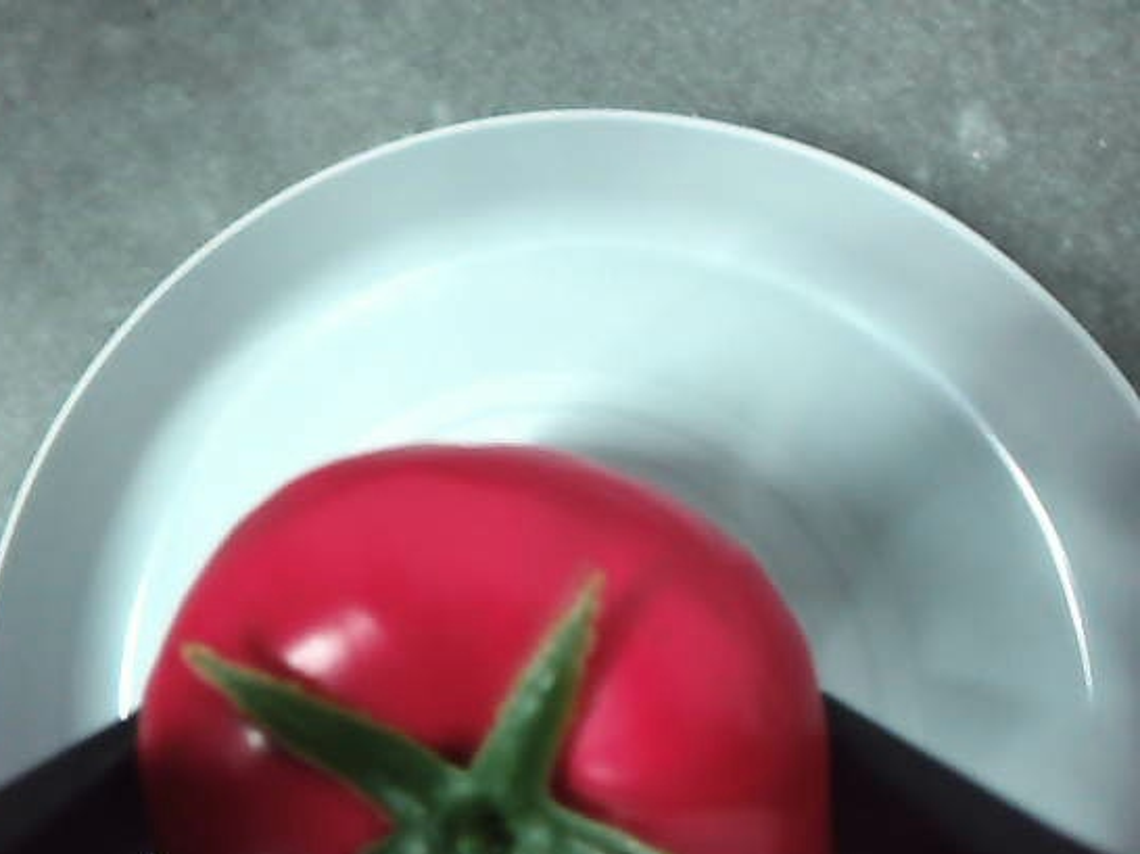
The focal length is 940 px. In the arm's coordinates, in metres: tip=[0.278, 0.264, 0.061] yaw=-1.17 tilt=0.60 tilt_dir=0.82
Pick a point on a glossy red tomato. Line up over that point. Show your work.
Glossy red tomato: pixel (493, 650)
Spot straight below the gripper: (496, 724)
Error right in the image: about 0.007 m
Error up in the image: about 0.009 m
Image right, in the arm's axes = (cos(yaw), sin(yaw)) = (cos(-1.17), sin(-1.17)) = (0.390, -0.921)
Image up, in the arm's axes = (-sin(yaw), cos(yaw)) = (0.921, 0.390)
Move = error right * image right + error up * image up = 0.007 * (0.390, -0.921) + 0.009 * (0.921, 0.390) = (0.011, -0.003) m
New position = tip + move = (0.278, 0.264) + (0.011, -0.003) = (0.289, 0.261) m
Distance to move = sqrt(0.011^2 + (-0.003)^2) = 0.011 m
Lined up before moving (within 0.02 m)? 0.011 < 0.02, so yes
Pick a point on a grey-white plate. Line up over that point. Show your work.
Grey-white plate: pixel (639, 274)
Spot straight below the gripper: (496, 724)
Error right in the image: about 0.017 m
Error up in the image: about 0.071 m
Image right, in the arm's axes = (cos(yaw), sin(yaw)) = (cos(-1.17), sin(-1.17)) = (0.390, -0.921)
Image up, in the arm's axes = (-sin(yaw), cos(yaw)) = (0.921, 0.390)
Move = error right * image right + error up * image up = 0.017 * (0.390, -0.921) + 0.071 * (0.921, 0.390) = (0.072, 0.012) m
New position = tip + move = (0.278, 0.264) + (0.072, 0.012) = (0.350, 0.276) m
Distance to move = sqrt(0.072^2 + 0.012^2) = 0.073 m
Lined up before moving (within 0.02 m)? 0.073 >= 0.02, so no
